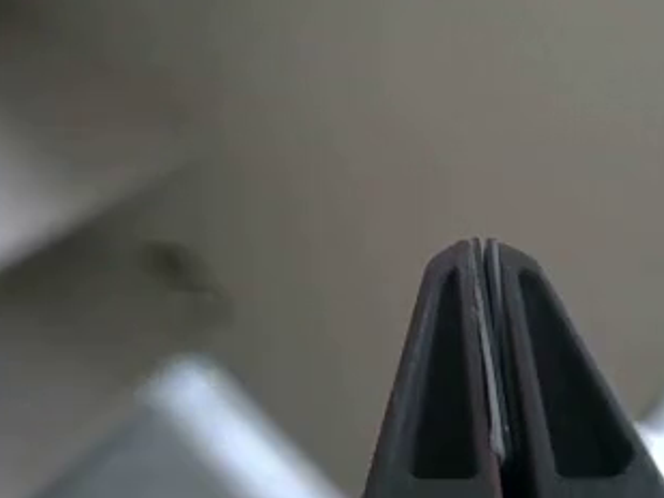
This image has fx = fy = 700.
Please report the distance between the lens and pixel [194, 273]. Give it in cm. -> The camera is 64.8 centimeters from pixel [194, 273].
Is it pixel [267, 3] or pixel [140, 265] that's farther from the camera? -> Pixel [140, 265] sits farther back.
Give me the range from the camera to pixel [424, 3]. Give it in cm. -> About 38.4 centimeters.
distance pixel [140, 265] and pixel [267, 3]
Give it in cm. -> Best guess: 33.5 centimeters.
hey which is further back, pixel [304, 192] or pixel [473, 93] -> pixel [304, 192]
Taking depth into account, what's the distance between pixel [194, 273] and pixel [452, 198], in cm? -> About 28.5 centimeters apart.
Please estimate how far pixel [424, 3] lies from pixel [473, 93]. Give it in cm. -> roughly 5.6 centimeters
